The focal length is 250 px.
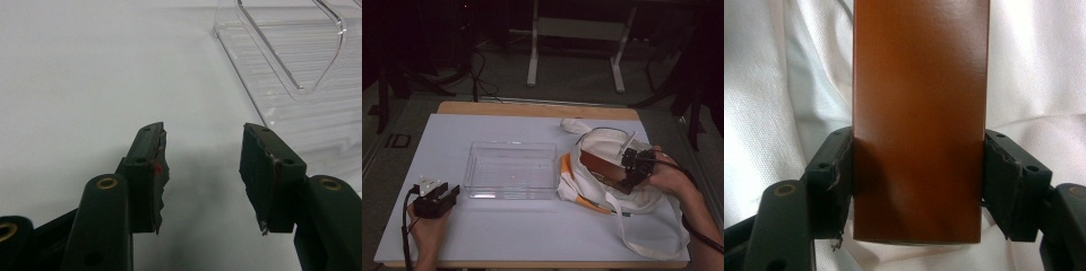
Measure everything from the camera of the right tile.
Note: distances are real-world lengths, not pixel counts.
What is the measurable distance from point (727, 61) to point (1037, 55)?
160 mm

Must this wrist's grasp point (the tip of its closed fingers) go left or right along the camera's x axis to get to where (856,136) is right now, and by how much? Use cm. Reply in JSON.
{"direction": "left", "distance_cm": 2.1}

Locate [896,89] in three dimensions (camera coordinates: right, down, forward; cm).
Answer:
(-0.3, -1.7, 9.1)

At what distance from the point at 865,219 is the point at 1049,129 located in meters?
0.12

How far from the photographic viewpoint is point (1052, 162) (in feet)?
0.50

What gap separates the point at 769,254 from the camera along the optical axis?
0.05 m

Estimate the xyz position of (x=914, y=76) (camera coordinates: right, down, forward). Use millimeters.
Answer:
(3, -22, 91)

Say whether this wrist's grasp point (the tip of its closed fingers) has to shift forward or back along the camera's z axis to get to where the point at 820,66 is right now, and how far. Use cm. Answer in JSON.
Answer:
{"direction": "forward", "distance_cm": 3.0}

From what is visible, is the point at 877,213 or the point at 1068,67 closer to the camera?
the point at 877,213

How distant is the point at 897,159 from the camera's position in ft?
0.30

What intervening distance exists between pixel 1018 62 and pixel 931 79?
85 mm

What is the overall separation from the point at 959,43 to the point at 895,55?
24mm

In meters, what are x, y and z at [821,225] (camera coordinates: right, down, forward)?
(-0.026, 0.028, 0.075)

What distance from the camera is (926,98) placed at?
9.1cm

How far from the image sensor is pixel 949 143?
92mm

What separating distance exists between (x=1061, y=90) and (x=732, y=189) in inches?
7.09

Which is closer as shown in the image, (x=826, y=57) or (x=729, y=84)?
(x=729, y=84)

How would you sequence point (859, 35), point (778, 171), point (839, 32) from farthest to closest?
point (839, 32) > point (778, 171) > point (859, 35)

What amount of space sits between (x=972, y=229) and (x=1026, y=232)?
0.070 feet

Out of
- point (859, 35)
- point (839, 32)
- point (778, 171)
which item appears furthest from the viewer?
point (839, 32)

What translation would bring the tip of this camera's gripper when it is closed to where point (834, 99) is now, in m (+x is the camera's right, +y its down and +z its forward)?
(-0.045, -0.028, 0.032)

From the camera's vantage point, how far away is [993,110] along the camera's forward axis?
6.14 inches

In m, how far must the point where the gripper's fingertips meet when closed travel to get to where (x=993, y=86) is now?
0.07

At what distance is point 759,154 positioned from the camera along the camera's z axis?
111mm

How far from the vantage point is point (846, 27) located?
0.448 ft

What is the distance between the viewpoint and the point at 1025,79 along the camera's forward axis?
0.15m
